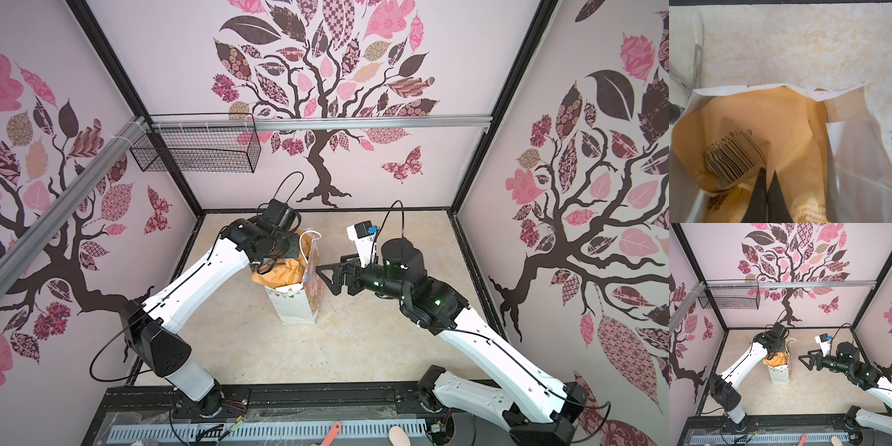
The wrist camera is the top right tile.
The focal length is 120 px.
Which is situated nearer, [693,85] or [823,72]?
[693,85]

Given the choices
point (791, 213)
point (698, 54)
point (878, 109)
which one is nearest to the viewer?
point (791, 213)

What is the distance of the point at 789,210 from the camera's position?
93 millimetres

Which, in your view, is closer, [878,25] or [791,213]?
[791,213]

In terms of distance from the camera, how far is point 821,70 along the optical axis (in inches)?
14.97

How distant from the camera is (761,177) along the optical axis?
82 millimetres

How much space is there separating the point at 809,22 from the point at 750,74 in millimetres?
242

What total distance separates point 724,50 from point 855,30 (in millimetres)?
412

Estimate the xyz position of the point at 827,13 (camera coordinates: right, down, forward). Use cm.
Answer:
(14.8, -29.3, 40.7)

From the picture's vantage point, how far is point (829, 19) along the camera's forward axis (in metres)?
0.406

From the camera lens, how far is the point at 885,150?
0.386 meters

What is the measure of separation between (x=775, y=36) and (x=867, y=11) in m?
0.324

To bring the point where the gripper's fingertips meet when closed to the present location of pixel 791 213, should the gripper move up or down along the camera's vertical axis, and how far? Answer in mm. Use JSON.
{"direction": "down", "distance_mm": 21}

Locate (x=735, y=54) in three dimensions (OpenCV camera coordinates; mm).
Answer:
(-129, -154, 338)

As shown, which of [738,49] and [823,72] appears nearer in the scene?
[738,49]

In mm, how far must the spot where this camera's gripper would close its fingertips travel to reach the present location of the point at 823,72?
351

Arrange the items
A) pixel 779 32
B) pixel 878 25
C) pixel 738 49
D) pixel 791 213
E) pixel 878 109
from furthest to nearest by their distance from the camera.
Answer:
pixel 878 25 > pixel 878 109 > pixel 779 32 > pixel 738 49 > pixel 791 213

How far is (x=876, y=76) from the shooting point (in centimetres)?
41.0

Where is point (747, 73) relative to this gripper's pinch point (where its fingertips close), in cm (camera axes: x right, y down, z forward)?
(-8.3, -14.9, 24.3)

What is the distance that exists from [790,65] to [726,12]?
0.243m

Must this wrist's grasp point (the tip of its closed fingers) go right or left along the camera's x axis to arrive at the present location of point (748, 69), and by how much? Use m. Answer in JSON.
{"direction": "left", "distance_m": 0.080}

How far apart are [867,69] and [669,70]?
0.569 m

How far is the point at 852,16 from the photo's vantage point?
0.422 meters

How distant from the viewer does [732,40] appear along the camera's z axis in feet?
1.116

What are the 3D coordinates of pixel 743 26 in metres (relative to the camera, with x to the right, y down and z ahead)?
(-0.110, -0.237, 0.351)

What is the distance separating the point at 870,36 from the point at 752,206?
0.541 metres

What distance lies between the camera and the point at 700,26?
12.48 inches
